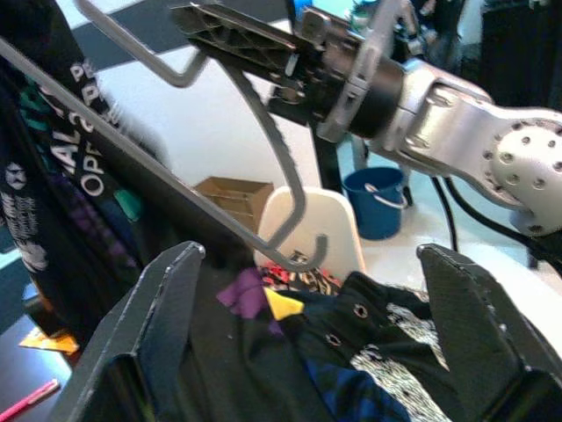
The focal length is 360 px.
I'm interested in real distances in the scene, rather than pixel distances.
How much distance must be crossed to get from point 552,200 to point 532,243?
0.130 ft

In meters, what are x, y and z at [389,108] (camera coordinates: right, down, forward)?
(0.063, -0.059, 0.208)

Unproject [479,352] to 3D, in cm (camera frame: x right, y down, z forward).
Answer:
(4.3, 3.1, 7.6)

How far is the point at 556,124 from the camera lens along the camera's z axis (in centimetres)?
19.3

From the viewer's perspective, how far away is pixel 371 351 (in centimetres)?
34.1

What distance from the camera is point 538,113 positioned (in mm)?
195

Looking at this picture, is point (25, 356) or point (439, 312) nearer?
point (439, 312)

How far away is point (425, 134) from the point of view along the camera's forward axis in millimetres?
208

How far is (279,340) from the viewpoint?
0.997 ft

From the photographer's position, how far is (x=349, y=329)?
357 mm

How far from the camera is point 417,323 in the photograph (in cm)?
36.9

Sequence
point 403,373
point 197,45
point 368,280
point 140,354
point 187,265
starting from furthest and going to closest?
point 368,280 > point 403,373 > point 197,45 > point 187,265 > point 140,354

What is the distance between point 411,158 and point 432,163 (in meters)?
0.01

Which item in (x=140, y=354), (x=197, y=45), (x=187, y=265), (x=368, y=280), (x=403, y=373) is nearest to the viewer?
(x=140, y=354)

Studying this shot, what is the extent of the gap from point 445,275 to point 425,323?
31.3 centimetres

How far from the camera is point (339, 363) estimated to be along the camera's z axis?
0.32 m

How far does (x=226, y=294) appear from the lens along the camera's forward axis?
0.32 m

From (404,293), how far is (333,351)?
0.441 ft

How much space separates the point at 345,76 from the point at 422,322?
0.931 feet

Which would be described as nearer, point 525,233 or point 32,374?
point 525,233

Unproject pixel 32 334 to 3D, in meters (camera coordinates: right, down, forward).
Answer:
(-0.435, 0.217, 0.610)

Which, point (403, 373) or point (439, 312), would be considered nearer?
point (439, 312)

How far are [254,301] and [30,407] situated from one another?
403 mm
